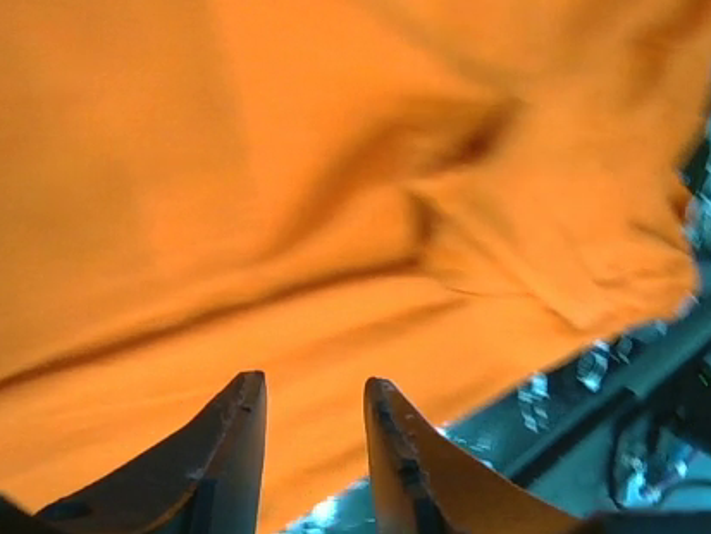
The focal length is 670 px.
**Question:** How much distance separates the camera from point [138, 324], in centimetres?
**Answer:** About 19.6 cm

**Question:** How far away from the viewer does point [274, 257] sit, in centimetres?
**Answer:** About 22.1 cm

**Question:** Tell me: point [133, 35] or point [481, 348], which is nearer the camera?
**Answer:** Point [133, 35]

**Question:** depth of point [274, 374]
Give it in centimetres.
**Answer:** About 23.9 cm

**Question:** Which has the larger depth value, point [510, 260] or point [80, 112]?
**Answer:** Point [510, 260]

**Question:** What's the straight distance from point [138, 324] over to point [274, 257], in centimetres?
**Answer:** About 5.0 cm

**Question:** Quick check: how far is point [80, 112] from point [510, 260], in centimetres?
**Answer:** About 19.4 cm

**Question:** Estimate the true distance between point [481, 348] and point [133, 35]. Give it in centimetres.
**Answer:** About 21.5 cm

